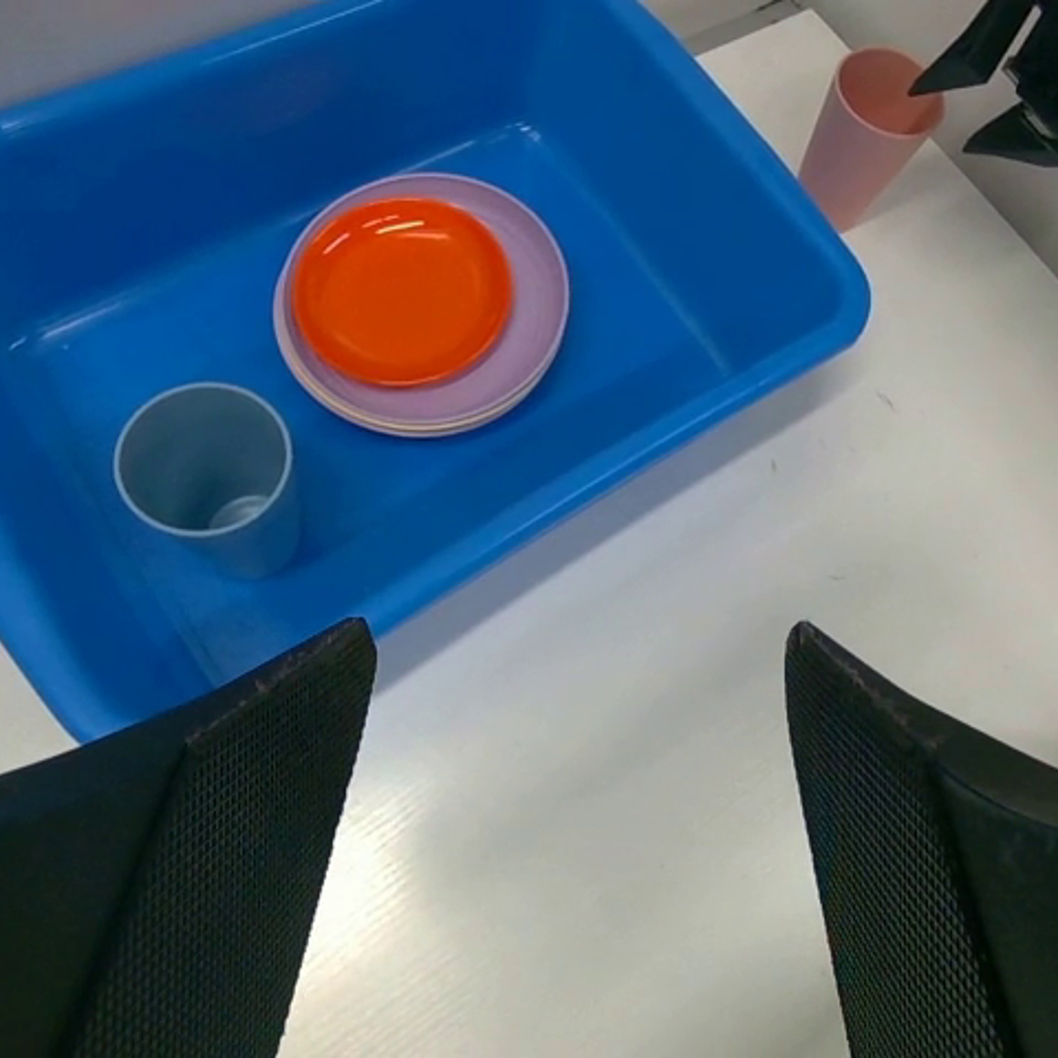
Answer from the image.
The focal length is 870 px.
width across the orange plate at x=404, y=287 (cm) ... 15.0
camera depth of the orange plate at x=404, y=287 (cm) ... 61.6
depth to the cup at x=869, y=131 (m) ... 0.624
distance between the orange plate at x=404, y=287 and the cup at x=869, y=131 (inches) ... 14.0
